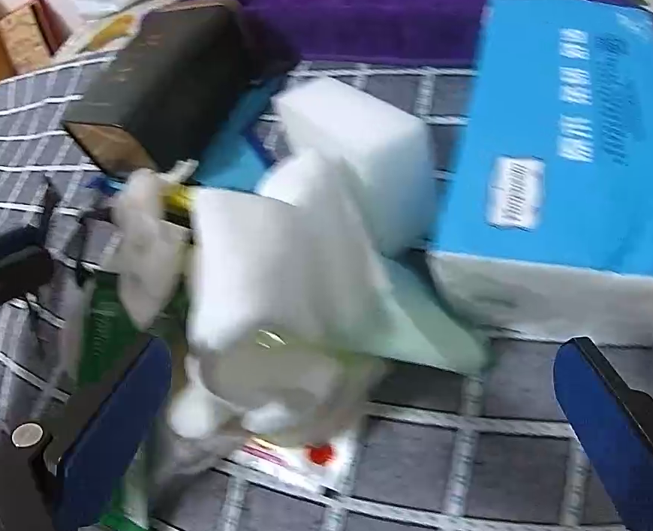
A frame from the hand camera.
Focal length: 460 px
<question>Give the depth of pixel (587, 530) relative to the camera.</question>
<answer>12.2 cm</answer>
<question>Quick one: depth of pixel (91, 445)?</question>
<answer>7.5 cm</answer>
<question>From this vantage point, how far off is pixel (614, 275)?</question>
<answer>11.7 cm</answer>
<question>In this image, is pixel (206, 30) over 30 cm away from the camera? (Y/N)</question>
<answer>N</answer>
